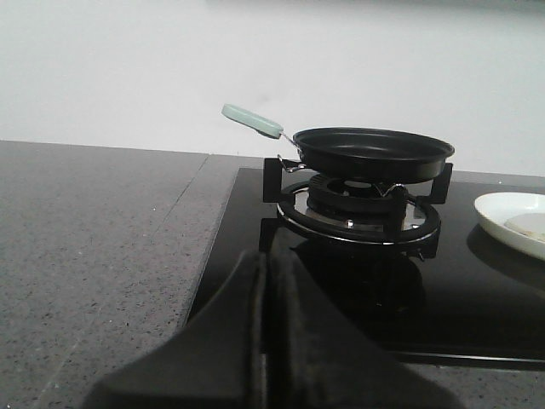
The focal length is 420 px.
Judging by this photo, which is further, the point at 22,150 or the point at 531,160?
the point at 531,160

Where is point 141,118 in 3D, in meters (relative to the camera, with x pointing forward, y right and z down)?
(0.730, -0.229, -0.118)

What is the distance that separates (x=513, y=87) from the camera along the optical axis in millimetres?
707

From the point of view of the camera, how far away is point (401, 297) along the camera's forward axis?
0.31 meters

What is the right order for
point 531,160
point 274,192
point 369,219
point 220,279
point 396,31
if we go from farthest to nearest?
point 531,160 → point 396,31 → point 274,192 → point 369,219 → point 220,279

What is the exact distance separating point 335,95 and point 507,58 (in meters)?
0.29

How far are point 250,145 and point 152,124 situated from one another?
175 millimetres

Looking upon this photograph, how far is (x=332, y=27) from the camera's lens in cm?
67.7

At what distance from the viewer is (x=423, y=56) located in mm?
691

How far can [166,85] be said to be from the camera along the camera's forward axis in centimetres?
71.1

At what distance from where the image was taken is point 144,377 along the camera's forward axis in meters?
0.06

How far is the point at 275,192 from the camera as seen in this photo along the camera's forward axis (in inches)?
18.16

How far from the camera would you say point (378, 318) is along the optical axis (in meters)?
0.28

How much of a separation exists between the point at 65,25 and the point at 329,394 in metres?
0.77

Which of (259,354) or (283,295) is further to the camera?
(283,295)

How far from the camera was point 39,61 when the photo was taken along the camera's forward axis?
0.70m

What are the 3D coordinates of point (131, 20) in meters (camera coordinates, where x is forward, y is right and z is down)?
(0.677, -0.228, -0.265)

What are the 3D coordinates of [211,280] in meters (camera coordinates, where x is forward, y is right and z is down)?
(0.322, -0.047, 0.073)

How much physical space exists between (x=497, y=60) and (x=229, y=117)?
539 millimetres

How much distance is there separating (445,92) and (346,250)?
1.482 ft

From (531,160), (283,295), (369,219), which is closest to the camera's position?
(283,295)

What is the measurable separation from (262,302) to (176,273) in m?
0.25

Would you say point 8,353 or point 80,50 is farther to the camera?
point 80,50
